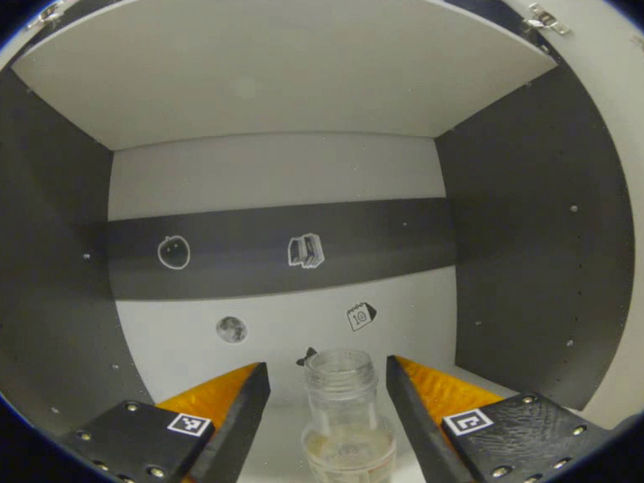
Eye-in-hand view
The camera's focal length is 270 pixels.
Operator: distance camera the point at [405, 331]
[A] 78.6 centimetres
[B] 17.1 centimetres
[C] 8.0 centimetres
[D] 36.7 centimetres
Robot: [D] 36.7 centimetres
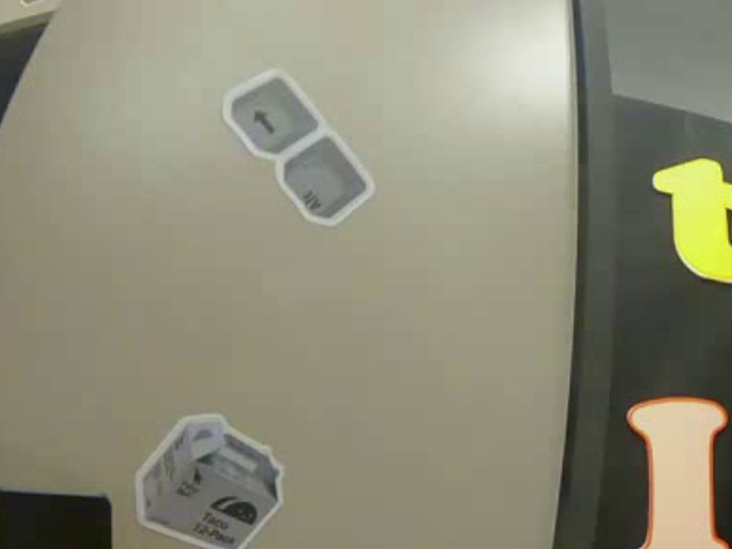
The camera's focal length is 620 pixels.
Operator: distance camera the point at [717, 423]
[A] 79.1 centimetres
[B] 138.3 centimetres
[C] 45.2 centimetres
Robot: [A] 79.1 centimetres
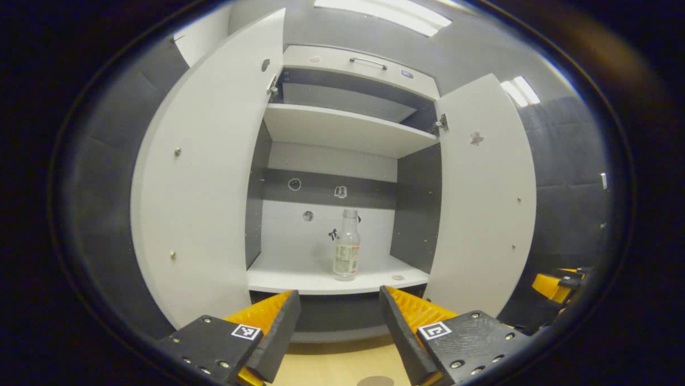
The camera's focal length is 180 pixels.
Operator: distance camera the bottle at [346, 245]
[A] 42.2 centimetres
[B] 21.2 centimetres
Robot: [A] 42.2 centimetres
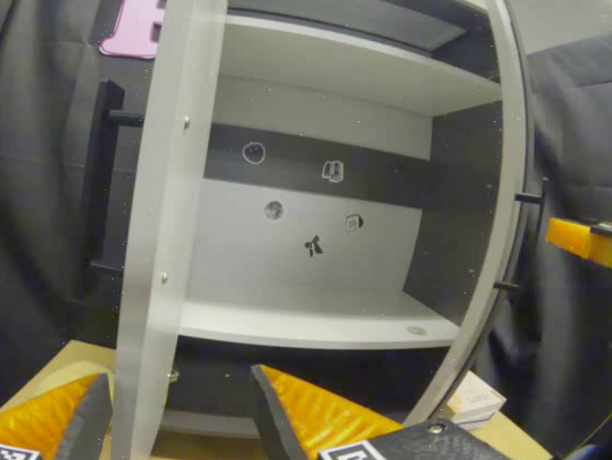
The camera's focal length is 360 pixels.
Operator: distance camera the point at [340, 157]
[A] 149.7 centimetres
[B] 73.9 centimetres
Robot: [B] 73.9 centimetres
